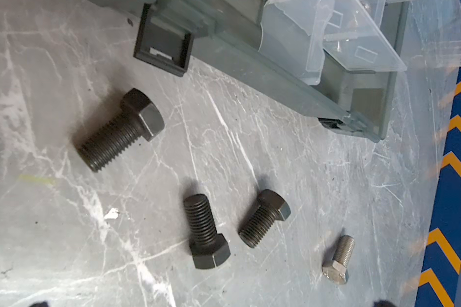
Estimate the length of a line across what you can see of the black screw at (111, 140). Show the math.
True size ≈ 4.0 cm
Edges: (86, 163), (153, 103)
Size in pixels = √((153 - 86)² + (163 - 103)²) = 90 px
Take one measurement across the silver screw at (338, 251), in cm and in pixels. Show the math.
True size ≈ 4.8 cm
Edges: (333, 281), (342, 236)
Size in pixels = √((342 - 333)² + (281 - 236)²) = 46 px
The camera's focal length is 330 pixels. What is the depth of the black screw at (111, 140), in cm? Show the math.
Distance = focal length × true size / size in pixels = 330 × 4.0 / 90 = 14.7 cm
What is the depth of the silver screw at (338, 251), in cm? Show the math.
Distance = focal length × true size / size in pixels = 330 × 4.8 / 46 = 34.4 cm
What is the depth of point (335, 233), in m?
0.37
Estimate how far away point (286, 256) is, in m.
0.30
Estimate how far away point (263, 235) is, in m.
0.25
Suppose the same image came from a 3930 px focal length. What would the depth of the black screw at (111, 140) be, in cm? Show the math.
Distance = focal length × true size / size in pixels = 3930 × 4.0 / 90 = 174.7 cm
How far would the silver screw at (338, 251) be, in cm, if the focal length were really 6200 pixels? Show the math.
Distance = focal length × true size / size in pixels = 6200 × 4.8 / 46 = 647.0 cm
